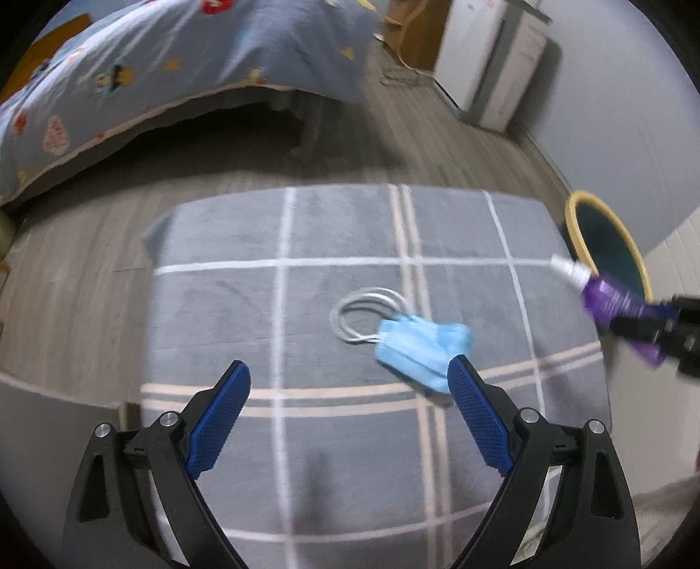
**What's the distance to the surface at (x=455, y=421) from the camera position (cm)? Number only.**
19.8

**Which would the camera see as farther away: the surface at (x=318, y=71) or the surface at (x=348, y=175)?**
surface at (x=348, y=175)

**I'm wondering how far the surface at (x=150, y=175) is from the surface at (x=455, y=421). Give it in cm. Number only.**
90.9

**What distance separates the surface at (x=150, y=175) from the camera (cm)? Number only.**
58.7

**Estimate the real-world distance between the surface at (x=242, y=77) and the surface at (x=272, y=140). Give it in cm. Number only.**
26.1

